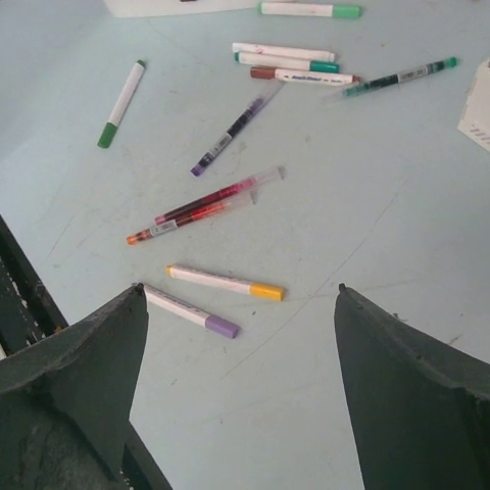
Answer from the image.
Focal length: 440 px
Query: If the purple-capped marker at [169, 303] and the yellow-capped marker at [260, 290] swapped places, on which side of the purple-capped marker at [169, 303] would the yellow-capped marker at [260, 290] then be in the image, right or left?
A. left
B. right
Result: A
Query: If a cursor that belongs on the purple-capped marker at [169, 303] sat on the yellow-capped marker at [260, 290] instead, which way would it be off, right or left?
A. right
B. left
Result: A
